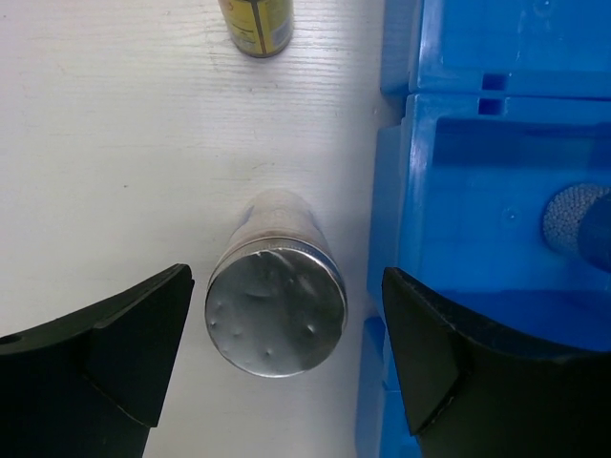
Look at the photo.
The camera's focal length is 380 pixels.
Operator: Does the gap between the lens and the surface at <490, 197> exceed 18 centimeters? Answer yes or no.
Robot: Yes
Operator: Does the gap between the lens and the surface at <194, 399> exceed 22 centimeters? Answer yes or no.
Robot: Yes
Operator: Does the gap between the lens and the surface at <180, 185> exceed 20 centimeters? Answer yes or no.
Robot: Yes
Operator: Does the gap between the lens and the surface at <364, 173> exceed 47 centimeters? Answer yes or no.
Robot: No
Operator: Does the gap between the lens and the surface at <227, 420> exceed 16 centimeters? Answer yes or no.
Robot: Yes
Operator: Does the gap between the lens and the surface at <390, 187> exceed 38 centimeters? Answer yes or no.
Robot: No
